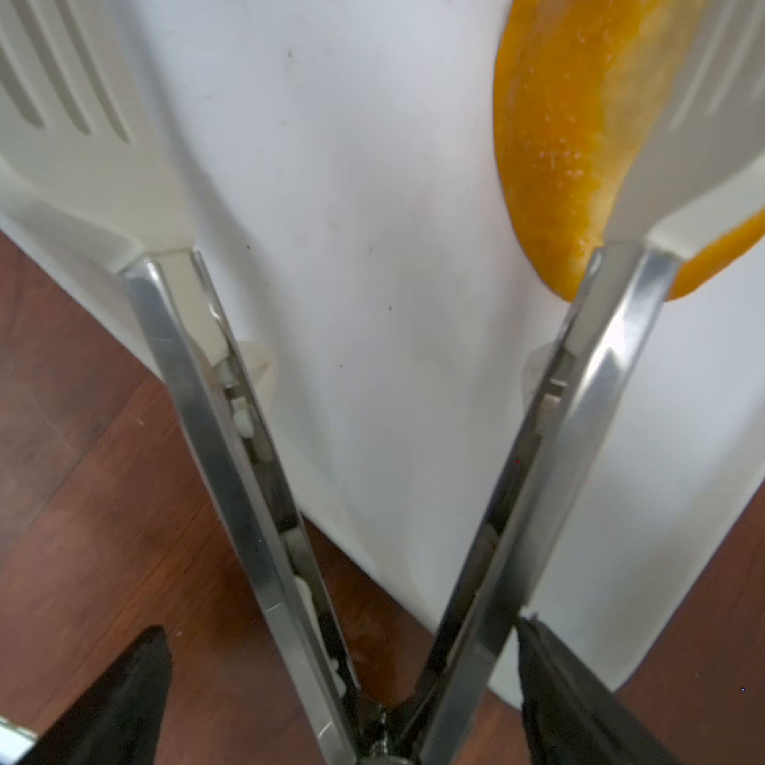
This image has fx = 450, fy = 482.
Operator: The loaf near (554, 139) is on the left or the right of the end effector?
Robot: Right
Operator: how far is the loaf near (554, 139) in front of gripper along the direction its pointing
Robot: ~5.9 cm
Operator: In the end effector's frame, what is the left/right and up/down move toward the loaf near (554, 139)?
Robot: 4.8 cm to the right, 9.0 cm up
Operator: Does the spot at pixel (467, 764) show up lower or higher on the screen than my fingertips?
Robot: Lower
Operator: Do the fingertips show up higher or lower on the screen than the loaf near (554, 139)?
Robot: Lower
